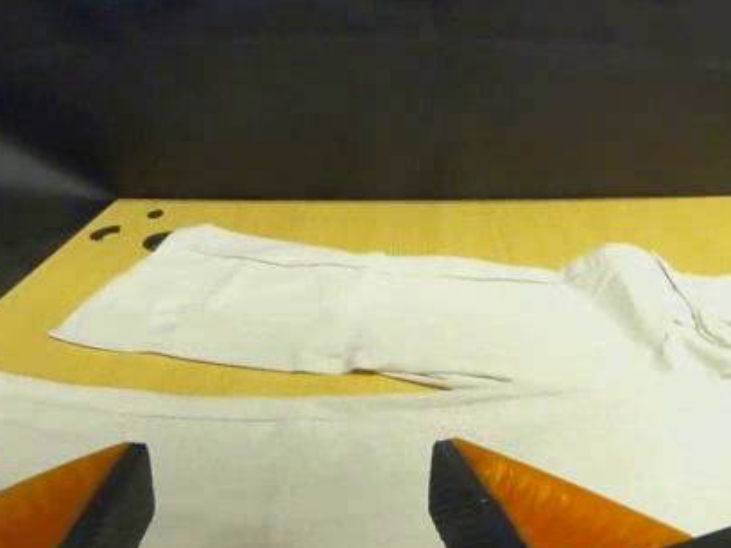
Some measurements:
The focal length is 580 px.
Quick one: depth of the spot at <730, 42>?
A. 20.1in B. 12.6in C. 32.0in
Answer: A
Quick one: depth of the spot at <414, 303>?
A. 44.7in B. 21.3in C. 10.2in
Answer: B
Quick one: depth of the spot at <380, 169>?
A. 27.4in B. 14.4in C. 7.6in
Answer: A
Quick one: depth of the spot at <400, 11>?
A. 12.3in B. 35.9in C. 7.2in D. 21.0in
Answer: D
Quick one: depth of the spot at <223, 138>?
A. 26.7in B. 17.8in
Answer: A
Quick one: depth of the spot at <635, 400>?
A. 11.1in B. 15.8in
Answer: B
